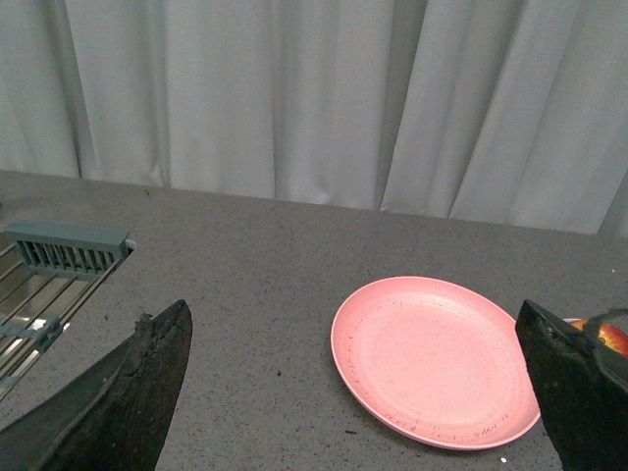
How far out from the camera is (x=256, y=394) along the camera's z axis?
398 millimetres

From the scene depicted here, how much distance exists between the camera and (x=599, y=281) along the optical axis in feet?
1.951

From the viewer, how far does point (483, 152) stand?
0.639 metres

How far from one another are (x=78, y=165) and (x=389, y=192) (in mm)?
622

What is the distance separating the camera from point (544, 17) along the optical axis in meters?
0.530

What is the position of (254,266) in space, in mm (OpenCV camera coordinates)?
(-86, 36, 578)

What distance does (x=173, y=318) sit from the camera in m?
0.088

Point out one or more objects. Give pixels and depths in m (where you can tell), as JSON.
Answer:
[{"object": "plate", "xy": [438, 358], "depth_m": 0.442}, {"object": "apple", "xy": [609, 338]}, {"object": "grey-green wire rack", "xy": [53, 269]}]

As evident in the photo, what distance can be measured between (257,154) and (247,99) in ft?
0.316

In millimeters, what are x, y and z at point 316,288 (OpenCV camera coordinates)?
(4, 65, 542)

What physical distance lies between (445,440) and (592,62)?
1.861ft

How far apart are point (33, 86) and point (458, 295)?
0.784 m

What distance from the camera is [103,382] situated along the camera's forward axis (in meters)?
0.069

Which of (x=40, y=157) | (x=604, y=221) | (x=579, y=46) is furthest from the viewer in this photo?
(x=40, y=157)

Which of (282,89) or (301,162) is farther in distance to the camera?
(301,162)

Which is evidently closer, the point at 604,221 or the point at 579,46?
the point at 579,46

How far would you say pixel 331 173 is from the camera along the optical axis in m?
0.708

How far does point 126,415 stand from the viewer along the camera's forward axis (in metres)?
0.071
